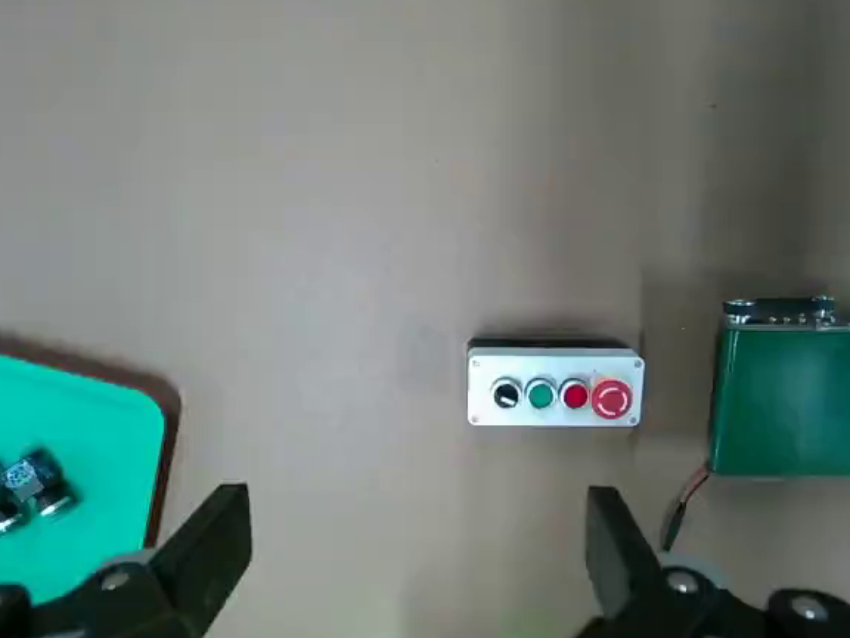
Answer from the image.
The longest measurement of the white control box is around 16.9 cm.
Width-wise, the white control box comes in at 7.6 cm.
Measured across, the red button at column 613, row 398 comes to 3.8 cm.
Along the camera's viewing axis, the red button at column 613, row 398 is 54.2 cm out.
